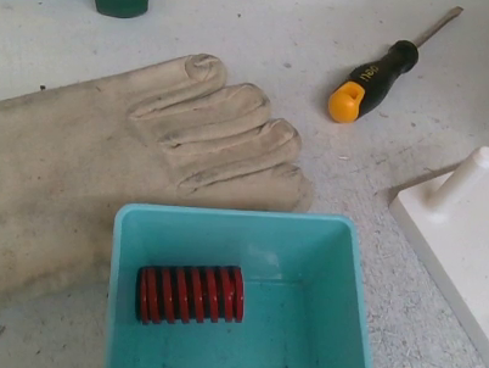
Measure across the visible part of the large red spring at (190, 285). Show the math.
Actual span ≈ 2.7 cm
Endpoints: (190, 267), (190, 319)
Span in pixels = 319 - 267 = 52 px
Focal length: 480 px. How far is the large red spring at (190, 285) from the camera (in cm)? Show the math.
Distance from the camera = focal length × actual span / span in pixels = 480 × 2.7 / 52 = 24.9 cm
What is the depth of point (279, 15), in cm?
37.3
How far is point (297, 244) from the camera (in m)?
0.241
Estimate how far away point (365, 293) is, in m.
0.292
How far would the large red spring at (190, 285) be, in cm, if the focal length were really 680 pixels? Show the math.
Distance from the camera = focal length × actual span / span in pixels = 680 × 2.7 / 52 = 35.3 cm
